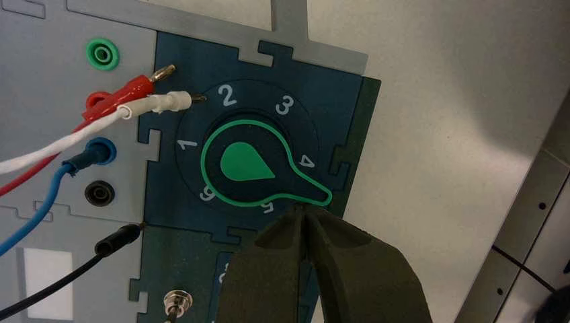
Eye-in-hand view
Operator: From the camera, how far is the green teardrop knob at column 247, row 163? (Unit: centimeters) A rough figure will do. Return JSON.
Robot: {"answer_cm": 13}
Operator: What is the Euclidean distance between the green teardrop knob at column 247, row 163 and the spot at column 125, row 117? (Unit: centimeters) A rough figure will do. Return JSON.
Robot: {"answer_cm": 5}
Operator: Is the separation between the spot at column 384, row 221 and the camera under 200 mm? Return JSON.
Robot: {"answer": false}
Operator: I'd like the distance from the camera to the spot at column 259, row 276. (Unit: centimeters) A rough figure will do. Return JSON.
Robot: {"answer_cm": 7}
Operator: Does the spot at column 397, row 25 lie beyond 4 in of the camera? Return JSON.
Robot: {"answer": true}
